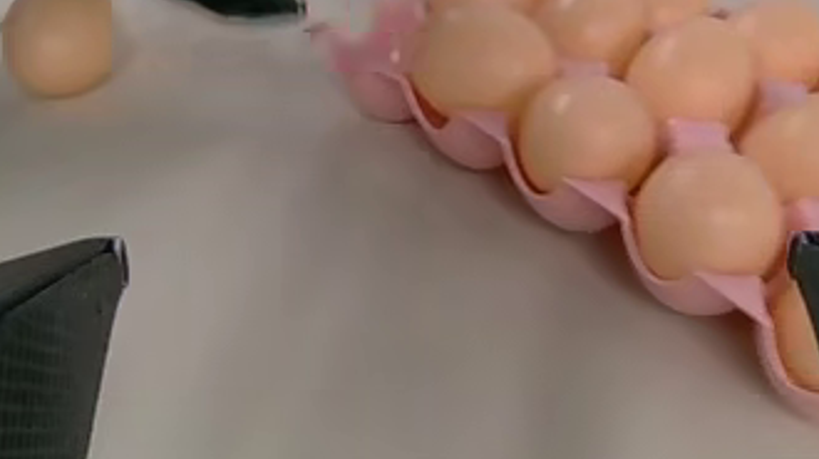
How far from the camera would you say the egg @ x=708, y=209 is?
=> 26.6 centimetres
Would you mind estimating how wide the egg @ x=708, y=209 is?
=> 4.0 centimetres
